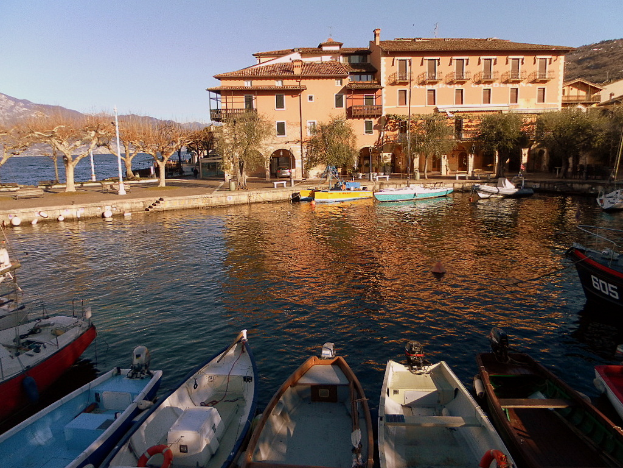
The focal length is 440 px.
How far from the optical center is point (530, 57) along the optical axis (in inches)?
2210

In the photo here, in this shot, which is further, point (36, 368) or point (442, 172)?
point (442, 172)

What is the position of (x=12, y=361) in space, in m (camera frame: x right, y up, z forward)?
(-7.49, -3.18, 11.05)

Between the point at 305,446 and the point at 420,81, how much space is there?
5455 centimetres

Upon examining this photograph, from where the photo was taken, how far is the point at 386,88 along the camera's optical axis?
55.7 m

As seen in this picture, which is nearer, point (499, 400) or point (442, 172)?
point (499, 400)

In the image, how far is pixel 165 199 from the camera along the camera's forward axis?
40.1m

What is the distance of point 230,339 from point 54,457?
639 cm

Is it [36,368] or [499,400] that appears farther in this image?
[36,368]

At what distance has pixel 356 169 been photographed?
58.1 meters

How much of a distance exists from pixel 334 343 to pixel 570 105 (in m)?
61.0

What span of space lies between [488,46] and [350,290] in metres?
49.5

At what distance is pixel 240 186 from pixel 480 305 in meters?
34.3

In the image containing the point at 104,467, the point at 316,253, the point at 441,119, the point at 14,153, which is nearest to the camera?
the point at 104,467

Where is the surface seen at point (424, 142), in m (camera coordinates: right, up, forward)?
(13.12, 10.51, 51.00)

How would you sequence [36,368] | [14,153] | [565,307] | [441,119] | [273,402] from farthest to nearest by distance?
[441,119] > [14,153] > [565,307] > [36,368] > [273,402]

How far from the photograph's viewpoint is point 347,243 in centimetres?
2709

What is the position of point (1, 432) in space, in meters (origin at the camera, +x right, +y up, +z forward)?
(-7.04, -4.50, 10.02)

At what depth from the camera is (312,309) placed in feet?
54.9

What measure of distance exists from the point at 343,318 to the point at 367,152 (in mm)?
45274

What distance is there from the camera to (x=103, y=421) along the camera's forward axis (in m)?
9.08

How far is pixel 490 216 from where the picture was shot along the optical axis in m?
35.0

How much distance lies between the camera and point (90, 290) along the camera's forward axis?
19.1 m
